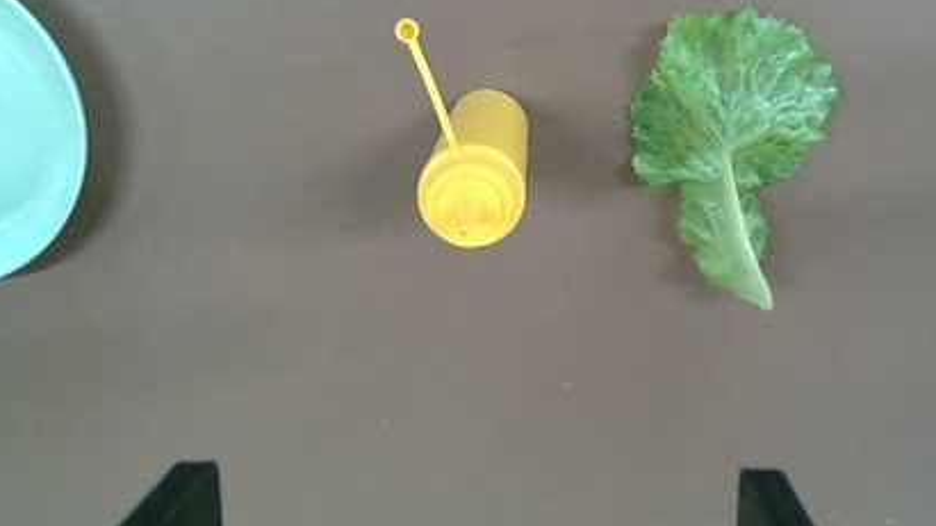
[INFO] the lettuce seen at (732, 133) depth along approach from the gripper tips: 34.4 centimeters.
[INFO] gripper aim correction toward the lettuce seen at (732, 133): 12.0 centimeters right; 4.0 centimeters up.
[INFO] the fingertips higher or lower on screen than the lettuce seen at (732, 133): Lower.
